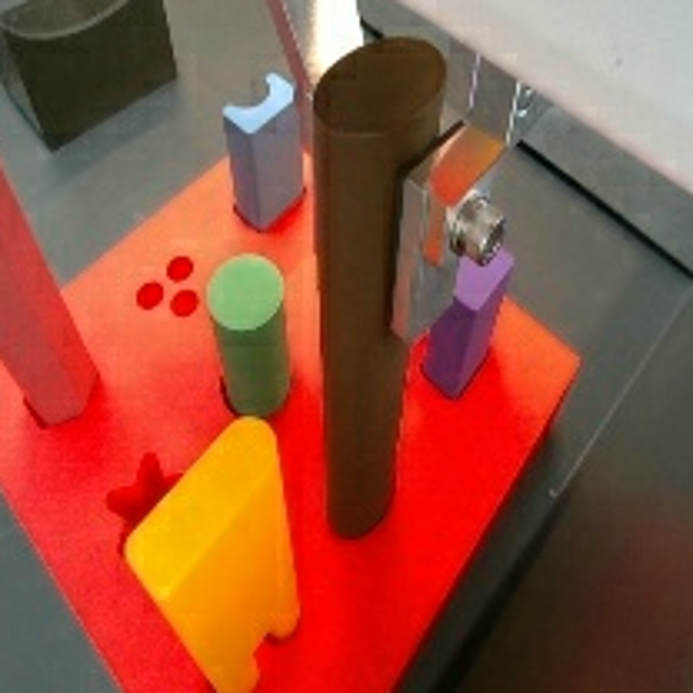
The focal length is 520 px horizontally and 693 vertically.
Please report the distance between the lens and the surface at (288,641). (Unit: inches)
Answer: around 8.0 inches
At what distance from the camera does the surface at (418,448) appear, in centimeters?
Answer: around 24.4 centimeters
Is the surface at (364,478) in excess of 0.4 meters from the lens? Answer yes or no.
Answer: no
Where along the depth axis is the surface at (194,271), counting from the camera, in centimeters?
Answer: around 29.3 centimeters
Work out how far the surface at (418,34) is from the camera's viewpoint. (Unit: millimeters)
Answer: around 478 millimeters
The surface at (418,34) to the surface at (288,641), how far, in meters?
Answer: around 0.415 meters
